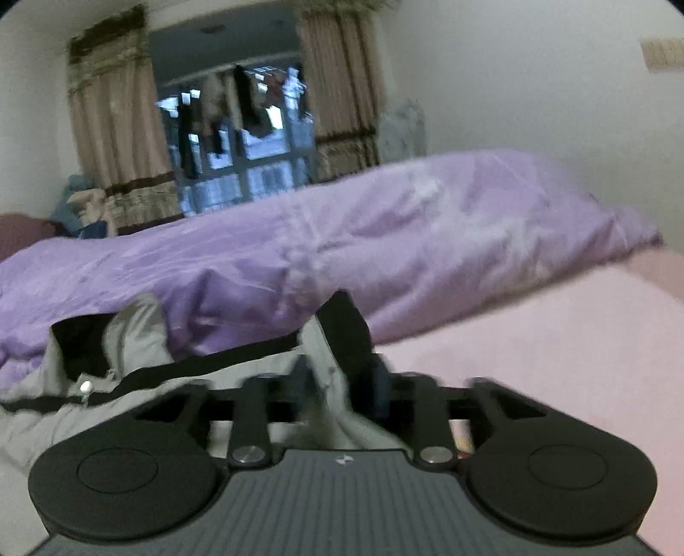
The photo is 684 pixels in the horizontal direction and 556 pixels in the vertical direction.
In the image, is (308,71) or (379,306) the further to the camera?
(308,71)

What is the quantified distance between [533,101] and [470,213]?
1050 millimetres

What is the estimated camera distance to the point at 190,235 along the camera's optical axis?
17.12 inches

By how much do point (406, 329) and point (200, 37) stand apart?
3.000 meters

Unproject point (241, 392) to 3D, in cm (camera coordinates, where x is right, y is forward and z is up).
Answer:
(-2.9, 8.3, -3.0)

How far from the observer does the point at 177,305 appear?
0.267 meters

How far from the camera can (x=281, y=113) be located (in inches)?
110.74

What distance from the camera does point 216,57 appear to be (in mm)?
2129

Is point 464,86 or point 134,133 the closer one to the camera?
point 464,86

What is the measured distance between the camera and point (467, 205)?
0.424 m

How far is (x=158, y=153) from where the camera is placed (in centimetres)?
176.8

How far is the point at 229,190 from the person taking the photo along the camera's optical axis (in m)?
3.117

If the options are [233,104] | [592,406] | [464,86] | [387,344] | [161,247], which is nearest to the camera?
[592,406]

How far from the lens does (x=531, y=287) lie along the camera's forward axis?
10.77 inches

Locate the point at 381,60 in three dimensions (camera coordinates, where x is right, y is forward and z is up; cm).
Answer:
(29.1, 199.8, 175.2)

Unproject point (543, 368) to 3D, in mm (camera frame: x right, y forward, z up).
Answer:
(140, 187, -57)

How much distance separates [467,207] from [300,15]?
7.796ft

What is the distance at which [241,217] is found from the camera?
0.453 meters

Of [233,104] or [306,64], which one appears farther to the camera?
[233,104]

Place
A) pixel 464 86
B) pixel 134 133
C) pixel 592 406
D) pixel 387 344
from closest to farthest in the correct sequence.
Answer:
pixel 592 406 < pixel 387 344 < pixel 464 86 < pixel 134 133

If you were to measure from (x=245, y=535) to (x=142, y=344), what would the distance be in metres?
0.229

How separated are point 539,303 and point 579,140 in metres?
1.019

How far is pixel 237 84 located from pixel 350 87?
1076mm
